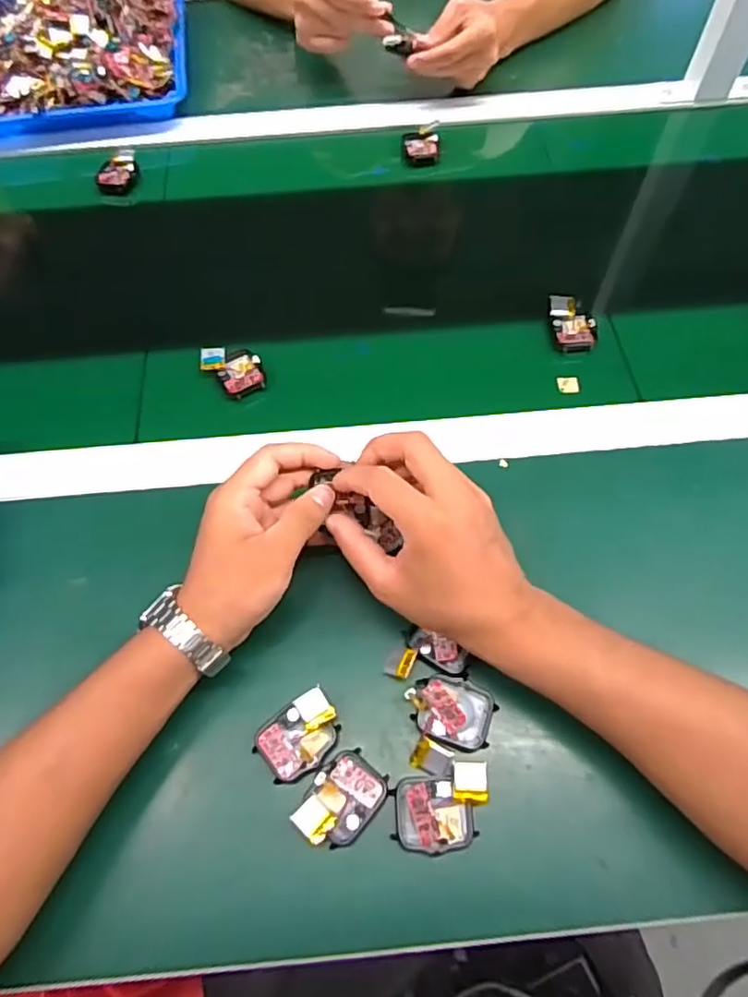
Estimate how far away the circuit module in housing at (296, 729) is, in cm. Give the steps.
Edges: (263, 759), (335, 709)
Physical span ≈ 5.3 cm
Apparent span = √((335 − 263)² + (759 − 709)²) = 88 px
Focal length ≈ 600 px
Distance = focal length × physical span / apparent span = 600 × 5.3 / 88 = 36.1 cm
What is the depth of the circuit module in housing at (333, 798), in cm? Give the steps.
Edges: (370, 765), (308, 843)
Physical span ≈ 5.7 cm
Apparent span = √((370 − 308)² + (843 − 765)²) = 100 px
Distance = focal length × physical span / apparent span = 600 × 5.7 / 100 = 34.2 cm
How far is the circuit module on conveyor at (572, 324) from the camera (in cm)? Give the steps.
Edges: (571, 296), (571, 353)
Physical span ≈ 5.0 cm
Apparent span = 353 − 296 = 57 px
Distance = focal length × physical span / apparent span = 600 × 5.0 / 57 = 52.6 cm
